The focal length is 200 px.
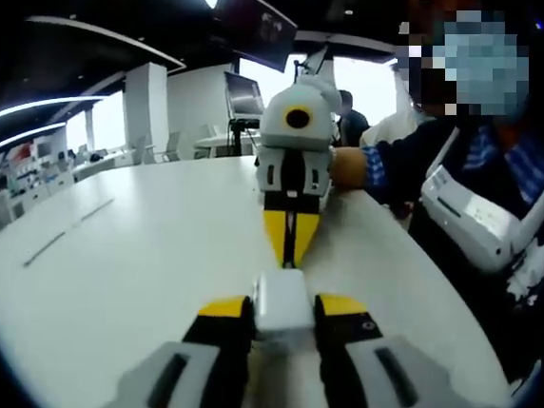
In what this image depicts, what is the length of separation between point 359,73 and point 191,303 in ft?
18.283

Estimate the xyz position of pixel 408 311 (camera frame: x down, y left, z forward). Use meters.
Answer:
(0.084, -0.105, 0.112)

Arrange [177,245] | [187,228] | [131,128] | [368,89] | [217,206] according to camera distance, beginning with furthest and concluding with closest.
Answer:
[368,89], [131,128], [217,206], [187,228], [177,245]

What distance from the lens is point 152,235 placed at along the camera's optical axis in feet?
0.776

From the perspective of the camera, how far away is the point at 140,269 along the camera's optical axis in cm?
17.0

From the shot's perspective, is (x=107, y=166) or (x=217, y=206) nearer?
(x=217, y=206)

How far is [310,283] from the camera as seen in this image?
0.157 meters

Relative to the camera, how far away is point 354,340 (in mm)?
61

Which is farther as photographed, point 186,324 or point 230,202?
point 230,202

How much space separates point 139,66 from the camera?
121.12 inches

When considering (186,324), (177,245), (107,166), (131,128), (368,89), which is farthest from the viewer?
(368,89)

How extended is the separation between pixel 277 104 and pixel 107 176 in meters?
0.916

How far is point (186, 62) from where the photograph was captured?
3865mm

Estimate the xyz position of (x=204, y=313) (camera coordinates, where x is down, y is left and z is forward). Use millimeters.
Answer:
(54, 34, 85)

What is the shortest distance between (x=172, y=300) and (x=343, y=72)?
5.447 metres

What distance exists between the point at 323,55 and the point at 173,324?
1.811m

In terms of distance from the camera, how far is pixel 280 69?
0.989 metres

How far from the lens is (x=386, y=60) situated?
11.553 feet

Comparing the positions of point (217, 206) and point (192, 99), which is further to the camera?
point (192, 99)

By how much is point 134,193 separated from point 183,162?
40.0cm

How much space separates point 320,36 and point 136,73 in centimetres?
423.6

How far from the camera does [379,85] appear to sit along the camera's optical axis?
3.994m

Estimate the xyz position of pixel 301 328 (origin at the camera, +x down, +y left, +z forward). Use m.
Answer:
(0.059, -0.014, 0.082)
